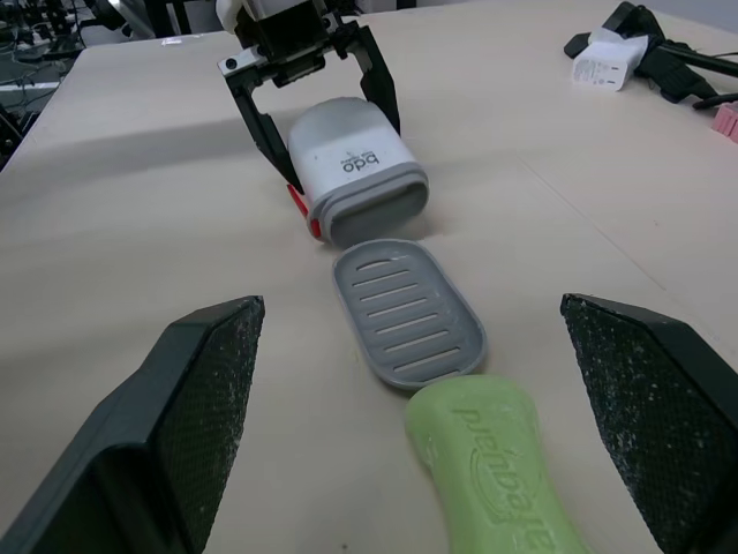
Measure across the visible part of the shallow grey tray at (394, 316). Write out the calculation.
Actual span ≈ 5.6 cm
Edge pixels: (355, 333), (456, 290)
Span in pixels = √((456 − 355)² + (333 − 290)²) = 110 px
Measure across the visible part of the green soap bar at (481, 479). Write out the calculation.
Actual span ≈ 3.6 cm
Edge pixels: (439, 495), (542, 457)
Span in pixels = √((542 − 439)² + (495 − 457)²) = 110 px
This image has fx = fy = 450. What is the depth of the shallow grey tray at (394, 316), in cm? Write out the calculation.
Distance = focal length × actual span ÷ span in pixels = 450 × 5.6 ÷ 110 = 22.9 cm
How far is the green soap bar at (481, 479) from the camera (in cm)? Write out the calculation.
Distance = focal length × actual span ÷ span in pixels = 450 × 3.6 ÷ 110 = 14.7 cm
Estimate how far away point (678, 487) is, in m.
0.066
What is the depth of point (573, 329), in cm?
9.9
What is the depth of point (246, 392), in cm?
9.2
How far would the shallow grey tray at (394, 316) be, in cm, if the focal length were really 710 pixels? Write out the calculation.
Distance = focal length × actual span ÷ span in pixels = 710 × 5.6 ÷ 110 = 36.1 cm
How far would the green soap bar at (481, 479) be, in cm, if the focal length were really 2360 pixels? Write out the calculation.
Distance = focal length × actual span ÷ span in pixels = 2360 × 3.6 ÷ 110 = 77.2 cm
